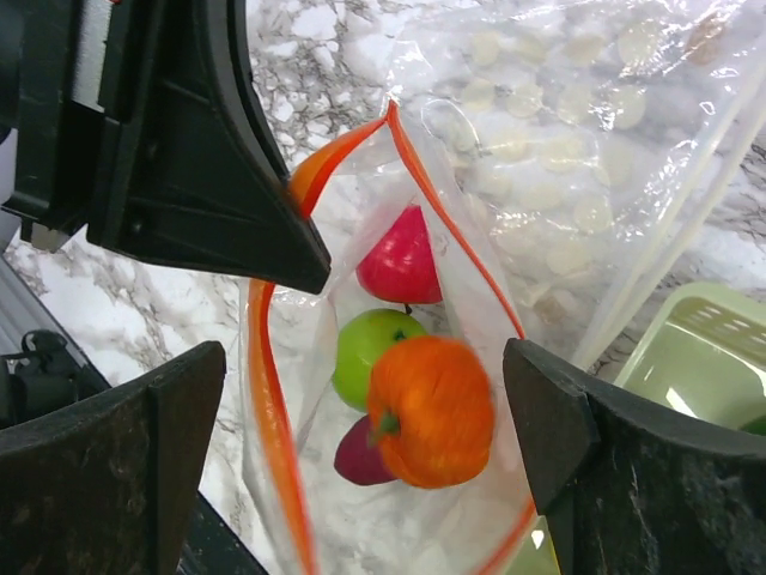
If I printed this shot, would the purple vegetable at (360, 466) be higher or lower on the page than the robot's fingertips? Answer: lower
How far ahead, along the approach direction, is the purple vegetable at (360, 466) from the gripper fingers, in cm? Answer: 1.8 centimeters
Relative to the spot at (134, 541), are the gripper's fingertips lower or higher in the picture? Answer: higher
